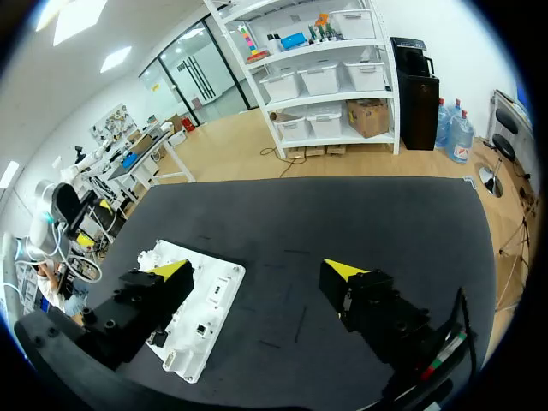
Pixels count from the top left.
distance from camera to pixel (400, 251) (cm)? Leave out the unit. 20.9
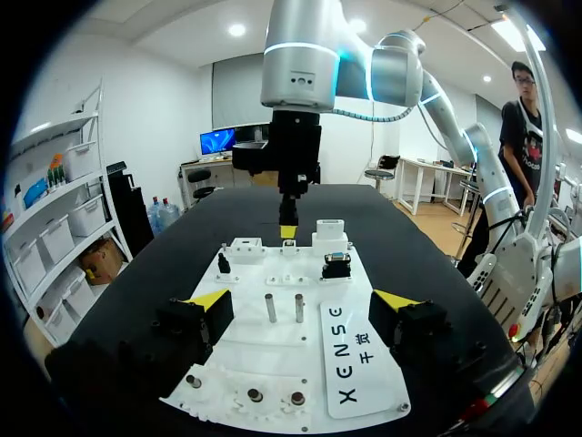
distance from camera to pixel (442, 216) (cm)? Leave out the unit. 229.9
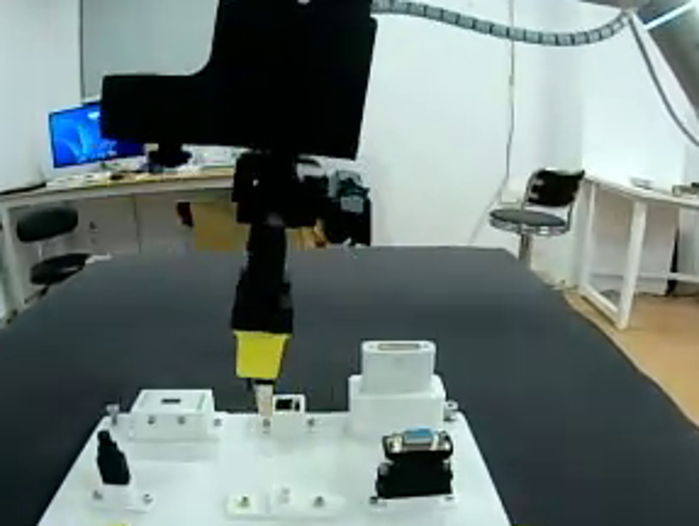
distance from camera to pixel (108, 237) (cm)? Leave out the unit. 276.0
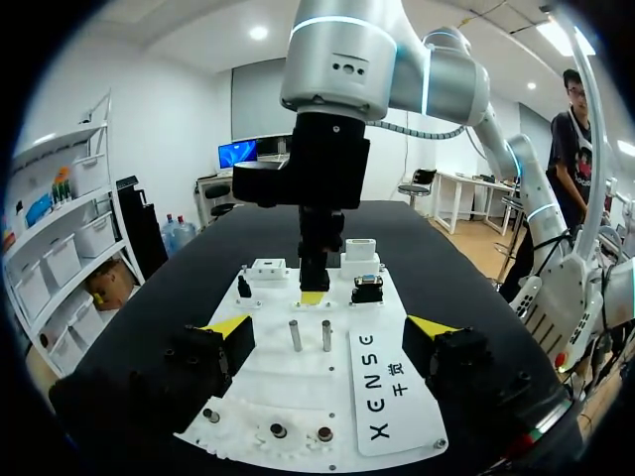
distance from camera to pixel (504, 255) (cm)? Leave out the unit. 177.7
